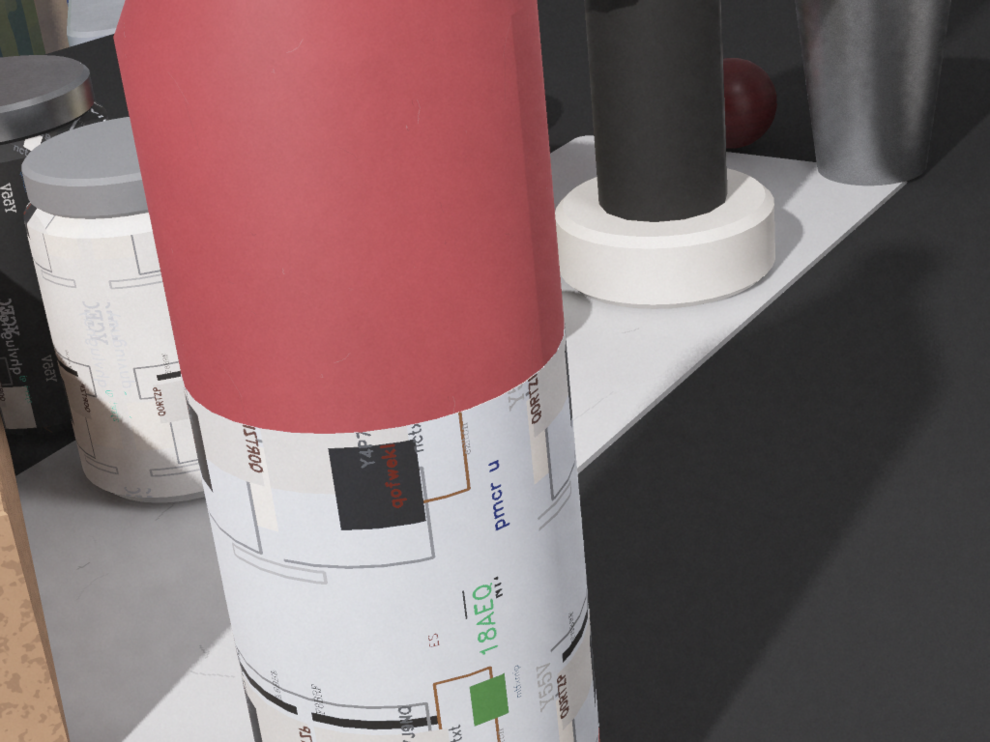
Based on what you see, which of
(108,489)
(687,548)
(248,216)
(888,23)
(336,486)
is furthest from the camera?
(888,23)

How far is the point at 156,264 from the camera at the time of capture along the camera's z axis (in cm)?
58.3

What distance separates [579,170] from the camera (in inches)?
36.18

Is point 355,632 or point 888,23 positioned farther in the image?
point 888,23

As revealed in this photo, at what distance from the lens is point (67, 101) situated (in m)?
0.650

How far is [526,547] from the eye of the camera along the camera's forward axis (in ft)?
1.212

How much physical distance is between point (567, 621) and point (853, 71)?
50.8 cm

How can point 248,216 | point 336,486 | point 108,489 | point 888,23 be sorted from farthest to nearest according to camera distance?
point 888,23 > point 108,489 > point 336,486 > point 248,216

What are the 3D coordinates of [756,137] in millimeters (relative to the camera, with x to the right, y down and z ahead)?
(144, -128, 913)

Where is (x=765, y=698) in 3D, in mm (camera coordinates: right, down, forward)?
(81, 98, 497)

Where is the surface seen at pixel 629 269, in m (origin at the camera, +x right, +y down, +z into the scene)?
(0.060, -0.045, 0.736)

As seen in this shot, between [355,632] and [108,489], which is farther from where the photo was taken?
[108,489]

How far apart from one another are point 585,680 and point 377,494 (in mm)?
90

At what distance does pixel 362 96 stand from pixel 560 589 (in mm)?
132

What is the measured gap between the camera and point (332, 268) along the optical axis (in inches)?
12.80

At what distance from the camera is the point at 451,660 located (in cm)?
36.9

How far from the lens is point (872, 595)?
1.766ft

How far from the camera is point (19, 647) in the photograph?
46.1cm

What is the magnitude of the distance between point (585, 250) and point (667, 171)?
5.1 cm

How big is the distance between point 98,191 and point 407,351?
0.891 feet

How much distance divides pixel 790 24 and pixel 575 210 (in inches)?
17.72

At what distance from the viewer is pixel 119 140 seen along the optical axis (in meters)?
0.609

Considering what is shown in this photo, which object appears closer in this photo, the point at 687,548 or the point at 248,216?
the point at 248,216
